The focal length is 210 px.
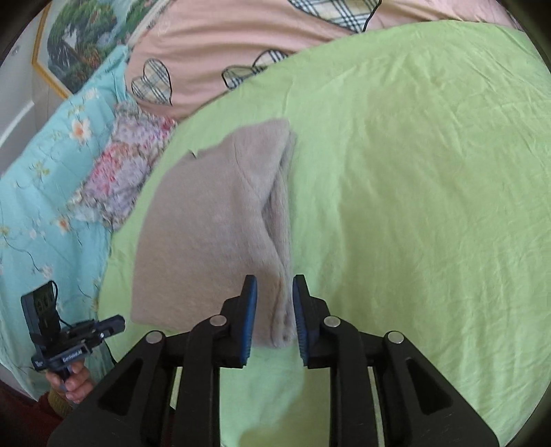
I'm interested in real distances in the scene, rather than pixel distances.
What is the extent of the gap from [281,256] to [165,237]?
0.424ft

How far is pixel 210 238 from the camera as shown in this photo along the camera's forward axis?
18.7cm

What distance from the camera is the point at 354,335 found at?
0.218 ft

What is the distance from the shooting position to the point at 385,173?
182 mm

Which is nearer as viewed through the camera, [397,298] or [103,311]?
[397,298]

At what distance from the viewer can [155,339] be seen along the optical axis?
62mm

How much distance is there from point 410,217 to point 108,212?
771 mm

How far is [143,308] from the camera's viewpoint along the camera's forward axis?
0.603ft

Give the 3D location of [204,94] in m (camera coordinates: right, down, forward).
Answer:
(-0.212, -0.402, 0.531)

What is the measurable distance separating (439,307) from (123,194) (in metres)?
0.765

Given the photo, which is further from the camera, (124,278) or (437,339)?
(124,278)

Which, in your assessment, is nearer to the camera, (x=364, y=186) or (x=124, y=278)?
(x=364, y=186)

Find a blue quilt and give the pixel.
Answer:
(45,171)

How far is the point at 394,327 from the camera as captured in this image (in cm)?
10.9

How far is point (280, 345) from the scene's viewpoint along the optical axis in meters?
0.136

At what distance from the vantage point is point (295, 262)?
196 millimetres

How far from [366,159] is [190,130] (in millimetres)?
517

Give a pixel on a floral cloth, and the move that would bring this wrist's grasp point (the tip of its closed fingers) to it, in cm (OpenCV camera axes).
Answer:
[120,179], offset (-49.4, -18.7, 41.1)

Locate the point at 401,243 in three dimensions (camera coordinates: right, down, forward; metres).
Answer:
(0.096, 0.013, 0.137)
